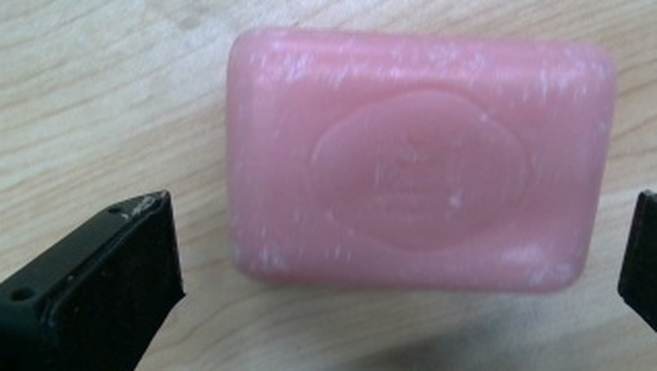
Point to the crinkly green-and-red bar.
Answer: The camera can't see the crinkly green-and-red bar from here.
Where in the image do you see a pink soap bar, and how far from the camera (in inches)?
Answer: 421,159, 3.3 inches
